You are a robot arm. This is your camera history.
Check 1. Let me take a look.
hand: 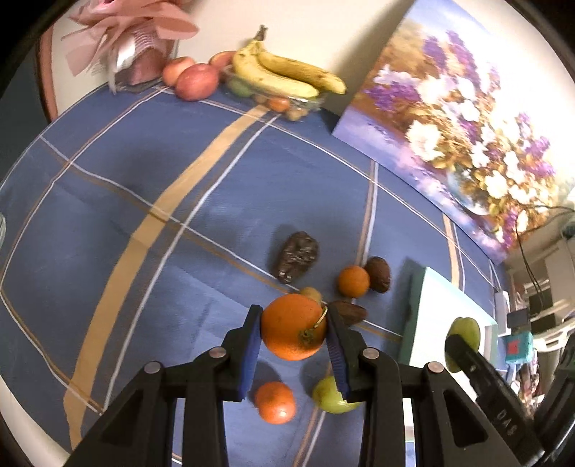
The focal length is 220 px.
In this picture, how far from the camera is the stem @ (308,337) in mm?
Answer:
About 94 millimeters.
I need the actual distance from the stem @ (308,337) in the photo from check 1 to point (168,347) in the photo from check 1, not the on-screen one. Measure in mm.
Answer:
Around 136 millimeters.
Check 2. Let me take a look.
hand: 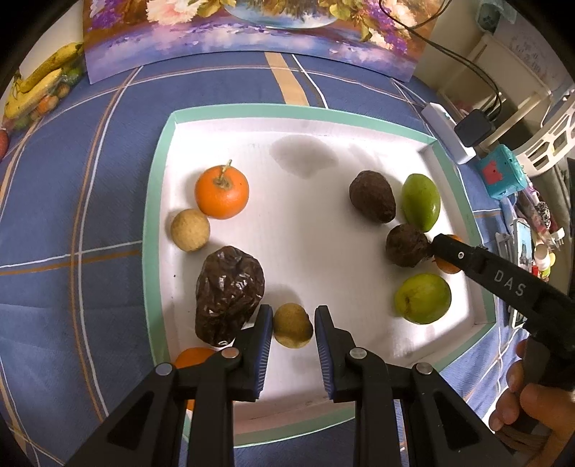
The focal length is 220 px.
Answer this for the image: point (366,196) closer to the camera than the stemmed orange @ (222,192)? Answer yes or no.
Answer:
no
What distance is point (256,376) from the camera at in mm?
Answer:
About 68 millimeters.
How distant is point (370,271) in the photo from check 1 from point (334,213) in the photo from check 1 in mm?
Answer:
About 87 millimeters, straight-line.
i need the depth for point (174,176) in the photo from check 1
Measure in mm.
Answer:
Roughly 220 millimeters from the viewpoint.
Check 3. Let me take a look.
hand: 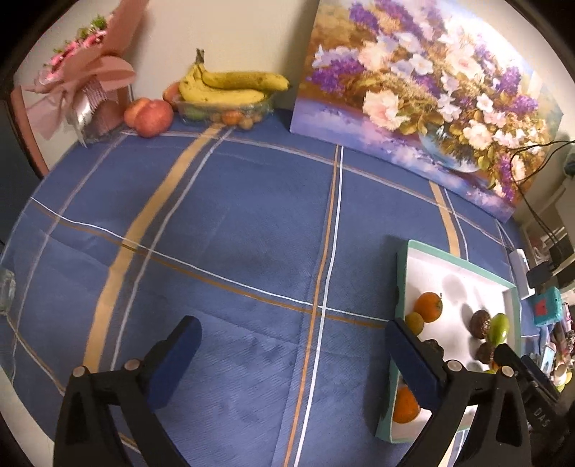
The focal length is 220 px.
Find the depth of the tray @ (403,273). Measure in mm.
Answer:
Its depth is about 222 millimeters.
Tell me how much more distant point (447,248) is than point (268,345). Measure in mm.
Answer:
My estimate is 85 millimeters.
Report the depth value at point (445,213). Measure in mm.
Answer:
320 millimeters.
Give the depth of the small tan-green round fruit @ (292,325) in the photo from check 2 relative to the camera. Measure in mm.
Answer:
112 millimeters from the camera.
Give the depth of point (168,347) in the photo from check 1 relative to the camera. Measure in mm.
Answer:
Around 157 millimeters.
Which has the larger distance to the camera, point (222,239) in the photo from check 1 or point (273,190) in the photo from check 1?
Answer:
Looks like point (273,190) in the photo from check 1.
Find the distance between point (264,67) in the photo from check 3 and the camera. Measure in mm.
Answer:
Somewhere near 317 millimeters.
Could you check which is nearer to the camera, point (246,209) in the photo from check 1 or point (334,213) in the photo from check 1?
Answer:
The closer one is point (246,209) in the photo from check 1.
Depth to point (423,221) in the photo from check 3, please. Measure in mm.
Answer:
Maybe 296 millimeters.
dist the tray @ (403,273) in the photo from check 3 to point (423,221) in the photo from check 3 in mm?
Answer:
The distance is about 131 millimeters.
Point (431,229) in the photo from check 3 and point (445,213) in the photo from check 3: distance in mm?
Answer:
Estimated: 76 millimeters.
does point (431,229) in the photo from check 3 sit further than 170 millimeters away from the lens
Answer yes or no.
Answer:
yes
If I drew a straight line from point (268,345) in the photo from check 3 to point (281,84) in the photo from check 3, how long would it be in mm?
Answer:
It's about 383 millimeters.
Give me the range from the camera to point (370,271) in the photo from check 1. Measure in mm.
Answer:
Roughly 235 millimeters from the viewpoint.
